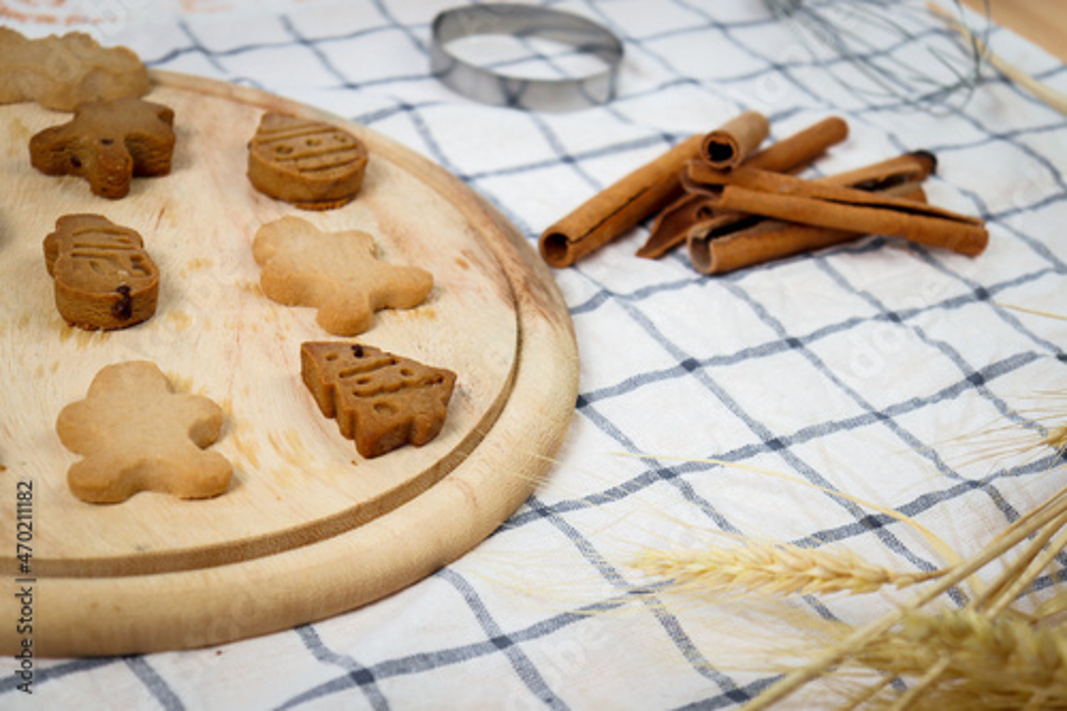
[request] Is it the gingerbread cookie at (333, 274) or the bundle of cinnamon sticks that's larger?
[reply] the bundle of cinnamon sticks
[request] how wide would u say the wheat stalk at (773, 571) is
[reply] 1.2 centimetres
[request] How wide do my fingers need to spread to hold the cinnamon stick at (848, 210)?
[reply] 1.3 centimetres
[request] Longest visible extent of the cinnamon stick at (848, 210)?
[reply] 8.7 centimetres
[request] What's the camera's distance to the bundle of cinnamon sticks?
[reply] 56.2 centimetres
